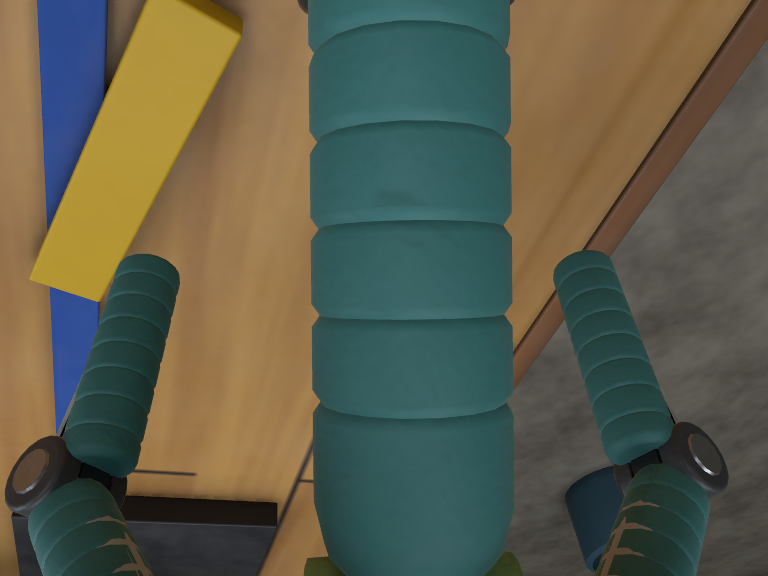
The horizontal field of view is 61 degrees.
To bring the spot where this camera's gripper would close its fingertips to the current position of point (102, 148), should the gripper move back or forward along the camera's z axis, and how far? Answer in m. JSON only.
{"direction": "forward", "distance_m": 0.183}

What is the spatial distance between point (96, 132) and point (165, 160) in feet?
0.11

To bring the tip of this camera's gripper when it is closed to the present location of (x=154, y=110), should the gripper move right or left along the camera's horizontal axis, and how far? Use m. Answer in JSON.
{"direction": "left", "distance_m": 0.105}

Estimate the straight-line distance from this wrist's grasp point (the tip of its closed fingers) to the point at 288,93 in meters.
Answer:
0.21

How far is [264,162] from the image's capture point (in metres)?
0.35

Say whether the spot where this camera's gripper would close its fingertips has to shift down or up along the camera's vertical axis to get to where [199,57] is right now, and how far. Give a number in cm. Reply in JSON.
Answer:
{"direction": "up", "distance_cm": 7.8}

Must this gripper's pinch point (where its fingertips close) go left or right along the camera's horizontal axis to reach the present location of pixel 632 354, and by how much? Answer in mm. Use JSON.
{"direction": "right", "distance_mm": 52}

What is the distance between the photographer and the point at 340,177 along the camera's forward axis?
0.04 metres

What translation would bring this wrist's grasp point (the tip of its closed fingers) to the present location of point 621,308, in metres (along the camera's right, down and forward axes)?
(0.053, 0.028, 0.009)

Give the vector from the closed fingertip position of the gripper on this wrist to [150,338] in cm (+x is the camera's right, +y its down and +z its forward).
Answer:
(-4.5, 3.4, 0.2)

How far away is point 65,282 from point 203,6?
18.2 centimetres

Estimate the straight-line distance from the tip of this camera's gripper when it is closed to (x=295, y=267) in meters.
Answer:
0.28

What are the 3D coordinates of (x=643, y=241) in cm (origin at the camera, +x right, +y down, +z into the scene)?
(64.9, -11.6, 161.3)

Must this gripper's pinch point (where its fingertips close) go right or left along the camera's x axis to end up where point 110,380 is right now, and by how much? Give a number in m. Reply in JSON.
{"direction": "left", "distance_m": 0.049}

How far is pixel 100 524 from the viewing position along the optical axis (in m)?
0.10

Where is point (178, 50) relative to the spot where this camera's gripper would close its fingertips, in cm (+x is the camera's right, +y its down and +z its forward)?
(-8.8, -8.0, 15.4)

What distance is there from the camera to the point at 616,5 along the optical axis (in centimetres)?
30.9

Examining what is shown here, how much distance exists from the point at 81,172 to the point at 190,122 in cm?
6.3

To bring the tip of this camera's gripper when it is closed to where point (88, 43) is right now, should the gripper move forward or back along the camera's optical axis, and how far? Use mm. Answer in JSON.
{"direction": "forward", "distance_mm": 159}

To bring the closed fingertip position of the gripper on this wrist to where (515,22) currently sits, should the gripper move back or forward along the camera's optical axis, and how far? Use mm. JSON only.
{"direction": "forward", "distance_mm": 181}
